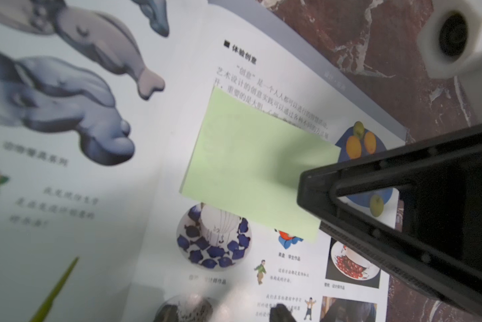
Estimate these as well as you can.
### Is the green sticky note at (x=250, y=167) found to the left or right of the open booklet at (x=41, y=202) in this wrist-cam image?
Right

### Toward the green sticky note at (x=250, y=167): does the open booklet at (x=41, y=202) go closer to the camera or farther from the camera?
Farther

